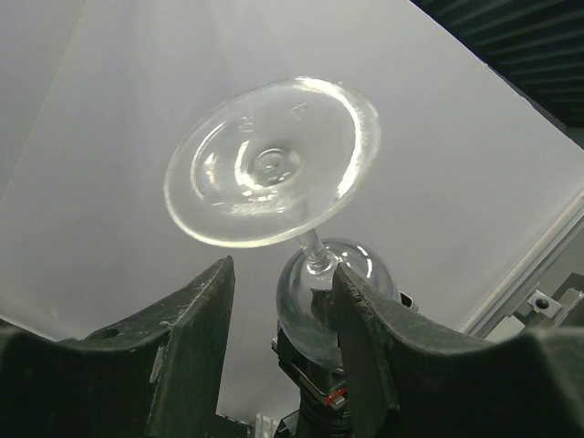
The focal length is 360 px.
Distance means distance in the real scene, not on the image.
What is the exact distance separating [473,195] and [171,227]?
627 mm

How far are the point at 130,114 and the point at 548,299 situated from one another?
934mm

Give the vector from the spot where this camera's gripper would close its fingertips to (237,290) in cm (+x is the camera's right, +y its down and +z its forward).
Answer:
(-10.3, 13.4, 64.1)

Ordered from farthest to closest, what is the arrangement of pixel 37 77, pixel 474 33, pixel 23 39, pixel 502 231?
pixel 474 33
pixel 502 231
pixel 37 77
pixel 23 39

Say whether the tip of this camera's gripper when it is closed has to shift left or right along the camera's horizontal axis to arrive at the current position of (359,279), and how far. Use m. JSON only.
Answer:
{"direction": "right", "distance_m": 0.026}

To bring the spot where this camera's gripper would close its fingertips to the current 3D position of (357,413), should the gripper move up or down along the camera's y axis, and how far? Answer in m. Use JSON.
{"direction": "down", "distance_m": 0.031}

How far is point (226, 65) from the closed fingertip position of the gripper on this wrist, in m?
0.578

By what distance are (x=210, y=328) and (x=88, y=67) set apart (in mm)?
707

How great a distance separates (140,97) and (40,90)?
188 mm

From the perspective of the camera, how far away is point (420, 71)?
2.107 feet

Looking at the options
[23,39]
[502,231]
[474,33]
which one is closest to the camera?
[23,39]

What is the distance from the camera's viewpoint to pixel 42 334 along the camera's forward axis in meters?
0.788

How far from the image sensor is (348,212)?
0.731m

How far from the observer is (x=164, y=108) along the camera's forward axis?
66.1cm

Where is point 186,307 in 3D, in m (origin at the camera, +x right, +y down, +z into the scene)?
(-0.025, 0.022, 0.092)

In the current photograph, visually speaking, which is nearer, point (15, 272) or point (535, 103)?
point (15, 272)

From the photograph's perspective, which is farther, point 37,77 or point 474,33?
point 474,33

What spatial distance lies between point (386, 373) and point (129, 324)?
0.056 metres

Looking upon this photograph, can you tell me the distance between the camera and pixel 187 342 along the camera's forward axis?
80 mm

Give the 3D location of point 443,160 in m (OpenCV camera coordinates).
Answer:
(0.312, -0.120, 0.701)

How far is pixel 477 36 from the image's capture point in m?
2.944

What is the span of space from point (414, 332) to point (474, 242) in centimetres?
79.4

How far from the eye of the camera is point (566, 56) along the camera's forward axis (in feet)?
8.148

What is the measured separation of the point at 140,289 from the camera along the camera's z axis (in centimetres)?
78.7

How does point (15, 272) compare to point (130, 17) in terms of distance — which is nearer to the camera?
point (130, 17)

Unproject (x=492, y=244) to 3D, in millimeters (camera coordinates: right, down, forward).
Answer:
(451, 50, 774)

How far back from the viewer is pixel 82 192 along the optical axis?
72.5 cm
